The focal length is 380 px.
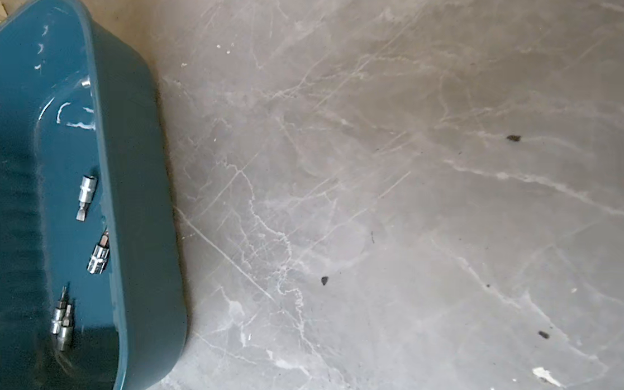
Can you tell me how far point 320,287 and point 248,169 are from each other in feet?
0.257

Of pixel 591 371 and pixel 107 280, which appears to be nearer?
pixel 591 371

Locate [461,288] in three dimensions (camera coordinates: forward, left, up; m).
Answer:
(0.188, -0.067, -0.041)

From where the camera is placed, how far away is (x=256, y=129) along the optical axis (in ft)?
0.757

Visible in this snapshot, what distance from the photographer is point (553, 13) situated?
0.618 ft

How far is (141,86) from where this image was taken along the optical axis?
23.7 cm

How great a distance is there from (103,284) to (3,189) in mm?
114

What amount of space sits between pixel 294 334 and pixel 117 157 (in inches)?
5.29

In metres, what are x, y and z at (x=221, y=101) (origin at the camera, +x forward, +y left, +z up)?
(0.241, 0.059, 0.056)

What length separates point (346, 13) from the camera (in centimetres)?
21.9

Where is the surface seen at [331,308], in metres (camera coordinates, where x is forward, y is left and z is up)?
(0.206, -0.009, -0.057)

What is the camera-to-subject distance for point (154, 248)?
209mm

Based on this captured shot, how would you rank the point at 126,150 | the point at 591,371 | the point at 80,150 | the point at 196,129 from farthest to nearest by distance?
the point at 80,150 > the point at 196,129 > the point at 126,150 > the point at 591,371

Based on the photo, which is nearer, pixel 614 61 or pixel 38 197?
pixel 614 61

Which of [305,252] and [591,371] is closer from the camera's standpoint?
[591,371]

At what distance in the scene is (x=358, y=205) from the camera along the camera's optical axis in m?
0.207

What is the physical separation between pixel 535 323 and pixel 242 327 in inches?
5.68

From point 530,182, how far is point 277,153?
122mm

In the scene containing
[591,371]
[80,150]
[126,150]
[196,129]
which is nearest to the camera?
[591,371]

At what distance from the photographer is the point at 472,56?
197 millimetres

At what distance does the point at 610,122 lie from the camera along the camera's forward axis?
17.8cm

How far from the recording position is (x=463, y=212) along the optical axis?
7.51 inches

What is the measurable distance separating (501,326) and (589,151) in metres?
0.076
